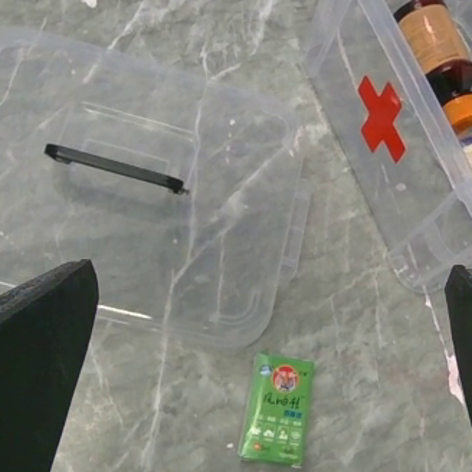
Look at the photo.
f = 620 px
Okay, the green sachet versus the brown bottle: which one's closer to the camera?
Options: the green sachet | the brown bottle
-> the green sachet
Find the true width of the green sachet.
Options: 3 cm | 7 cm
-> 3 cm
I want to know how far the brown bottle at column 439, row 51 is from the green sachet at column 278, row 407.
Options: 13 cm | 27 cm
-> 27 cm
